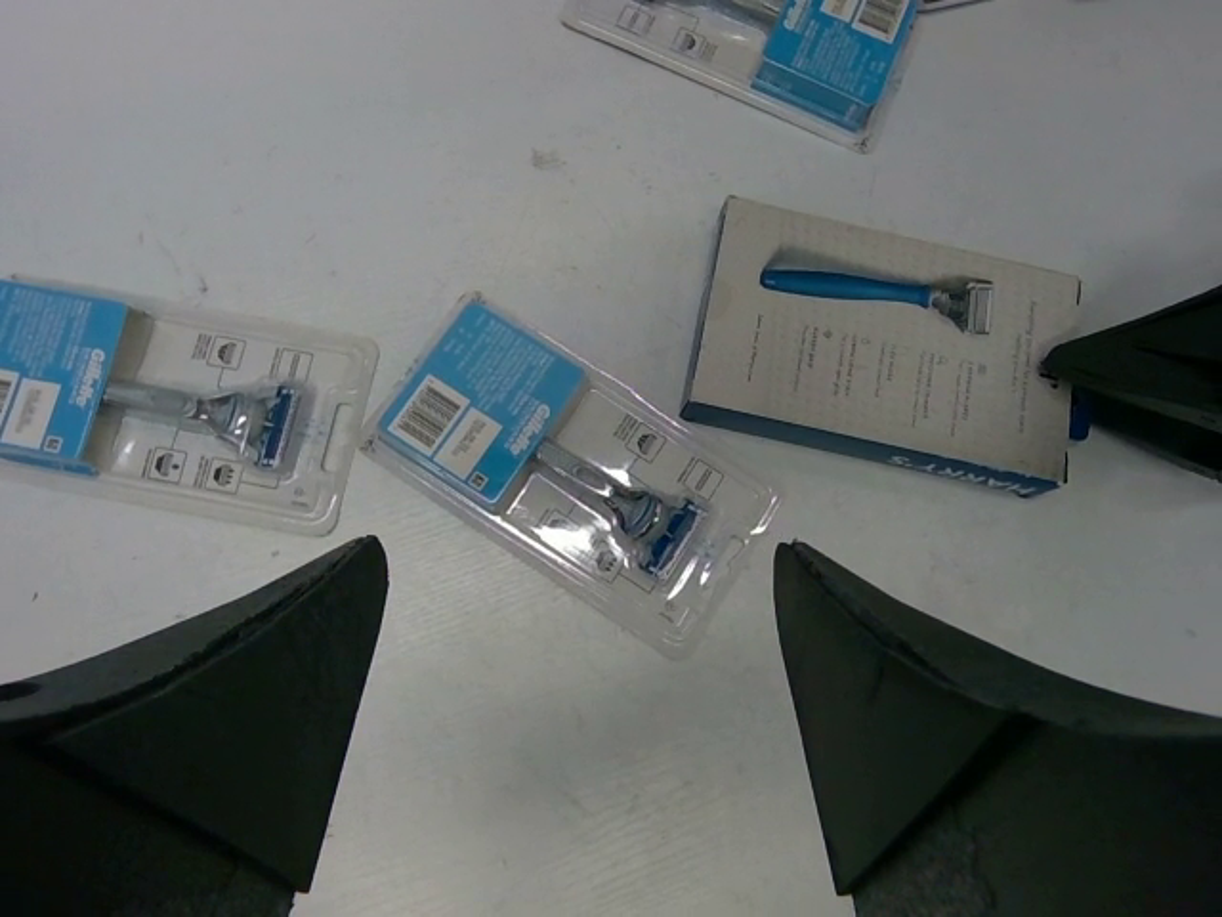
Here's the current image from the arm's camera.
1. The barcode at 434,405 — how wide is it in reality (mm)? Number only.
31
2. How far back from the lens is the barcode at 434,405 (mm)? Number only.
360
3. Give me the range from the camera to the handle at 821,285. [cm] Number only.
37.3
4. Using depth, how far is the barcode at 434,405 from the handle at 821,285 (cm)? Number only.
20.0
